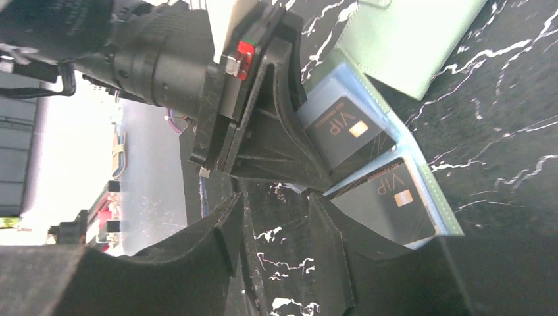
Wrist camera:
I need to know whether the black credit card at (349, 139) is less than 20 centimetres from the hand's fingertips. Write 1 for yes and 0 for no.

1

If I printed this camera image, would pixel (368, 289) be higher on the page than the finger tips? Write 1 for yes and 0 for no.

0

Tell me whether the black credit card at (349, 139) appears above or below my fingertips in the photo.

above

